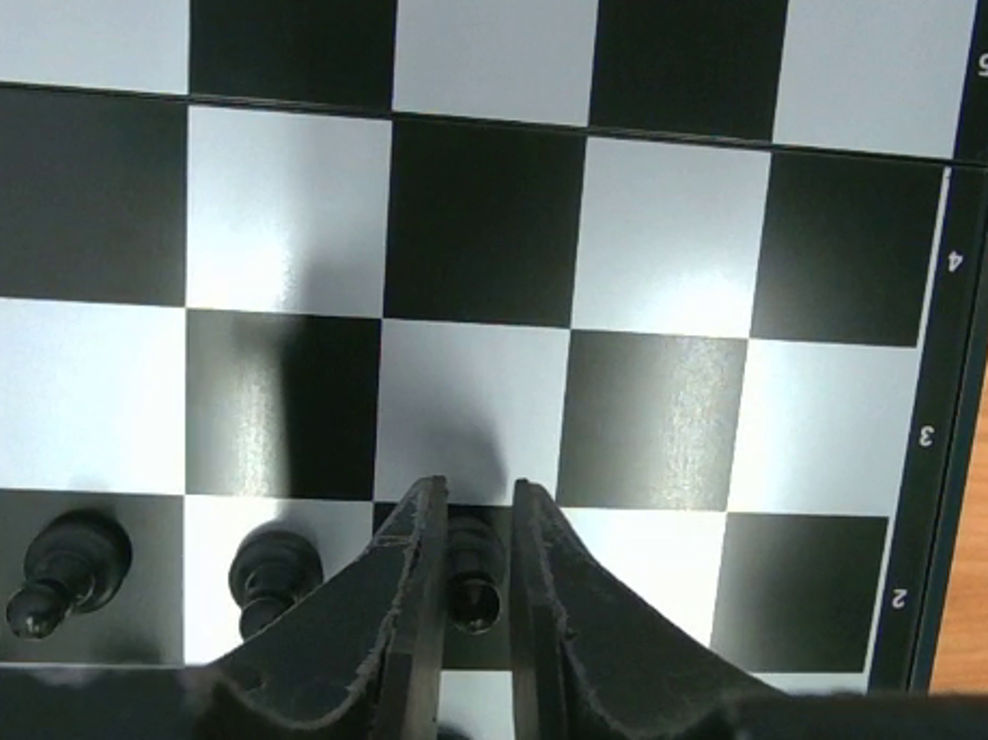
### Is the black pawn located at <78, 556> left or right of the gripper, and by how much?
Left: 6.4 centimetres.

